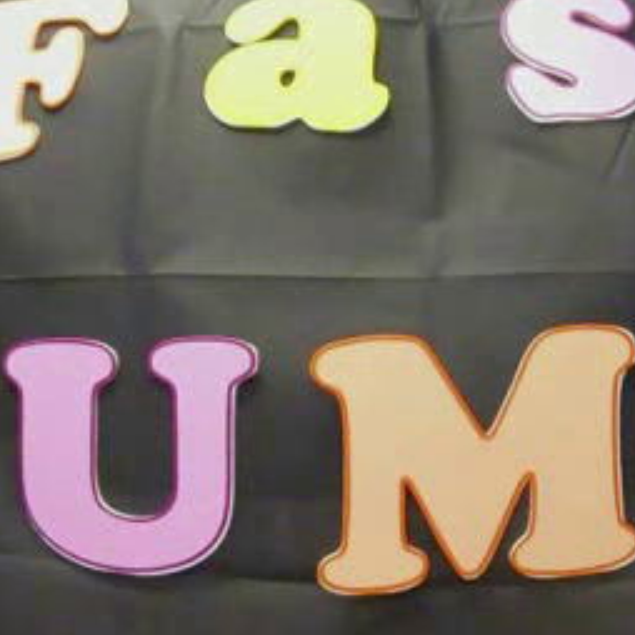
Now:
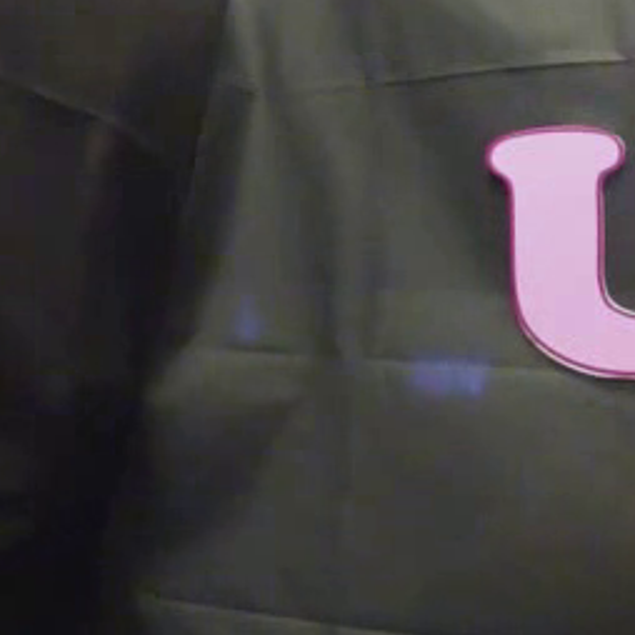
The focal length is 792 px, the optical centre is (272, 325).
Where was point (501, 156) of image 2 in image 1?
[14, 363]
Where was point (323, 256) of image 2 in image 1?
out of view
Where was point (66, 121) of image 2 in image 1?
out of view
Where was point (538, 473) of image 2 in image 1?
out of view
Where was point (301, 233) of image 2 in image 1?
out of view
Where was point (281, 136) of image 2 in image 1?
out of view
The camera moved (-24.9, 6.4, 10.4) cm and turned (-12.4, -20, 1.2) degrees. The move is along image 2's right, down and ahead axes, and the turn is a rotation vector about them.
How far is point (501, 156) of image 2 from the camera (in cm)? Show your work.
Match in image 1: (14, 363)
Lens distortion: too large to triangulate
Estimated depth ≈ 87.9 cm
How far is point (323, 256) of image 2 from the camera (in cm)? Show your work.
Match in image 1: out of view, so can't triangulate
Estimated depth ≈ 97.5 cm
